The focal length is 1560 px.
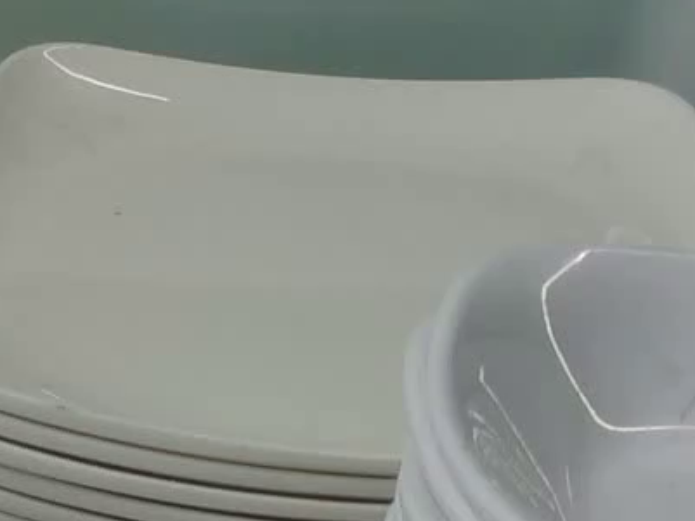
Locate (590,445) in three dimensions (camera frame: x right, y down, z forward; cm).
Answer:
(4.1, 3.1, 26.5)

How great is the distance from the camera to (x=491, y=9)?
581mm

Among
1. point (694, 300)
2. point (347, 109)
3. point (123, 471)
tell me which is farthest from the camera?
point (347, 109)

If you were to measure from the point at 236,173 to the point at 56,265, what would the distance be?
8.6 cm

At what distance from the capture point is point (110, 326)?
15.25 inches

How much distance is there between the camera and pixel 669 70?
1.876 ft

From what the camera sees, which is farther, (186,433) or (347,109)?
(347,109)

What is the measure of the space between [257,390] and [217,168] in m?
0.121

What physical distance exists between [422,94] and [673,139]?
0.274ft

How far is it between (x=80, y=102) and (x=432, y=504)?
0.293 meters

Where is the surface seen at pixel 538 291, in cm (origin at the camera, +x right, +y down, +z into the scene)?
(3.3, 0.6, 27.7)

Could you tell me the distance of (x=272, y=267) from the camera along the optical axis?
43.1cm

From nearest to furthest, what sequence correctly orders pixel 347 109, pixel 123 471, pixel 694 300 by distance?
1. pixel 694 300
2. pixel 123 471
3. pixel 347 109

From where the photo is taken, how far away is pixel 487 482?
0.718 feet

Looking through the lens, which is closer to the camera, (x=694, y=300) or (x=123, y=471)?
(x=694, y=300)

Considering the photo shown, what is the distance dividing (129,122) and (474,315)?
0.256m

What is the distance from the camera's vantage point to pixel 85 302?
395mm

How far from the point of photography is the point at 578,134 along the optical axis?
0.515 m

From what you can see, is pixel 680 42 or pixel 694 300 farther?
pixel 680 42

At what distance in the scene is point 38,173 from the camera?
45.0 centimetres

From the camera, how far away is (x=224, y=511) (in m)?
0.340

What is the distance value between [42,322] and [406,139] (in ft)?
0.550

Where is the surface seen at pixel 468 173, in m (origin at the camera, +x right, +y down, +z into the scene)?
(0.038, -0.027, 0.498)
